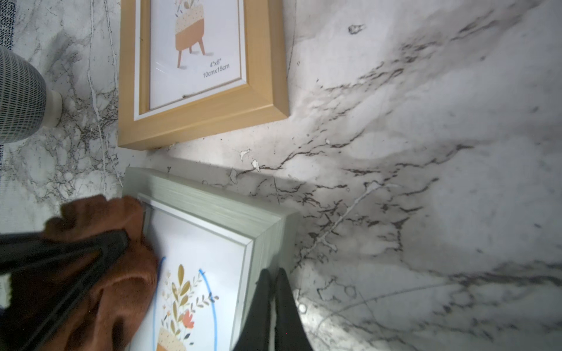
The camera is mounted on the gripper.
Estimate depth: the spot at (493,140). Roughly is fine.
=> Around 7 centimetres.
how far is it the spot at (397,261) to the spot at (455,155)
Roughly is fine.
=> That's roughly 5 centimetres.
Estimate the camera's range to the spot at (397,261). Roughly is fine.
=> 9 centimetres.
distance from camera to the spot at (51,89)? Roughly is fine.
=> Around 24 centimetres.
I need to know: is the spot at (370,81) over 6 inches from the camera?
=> No.
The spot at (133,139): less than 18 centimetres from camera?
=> Yes.
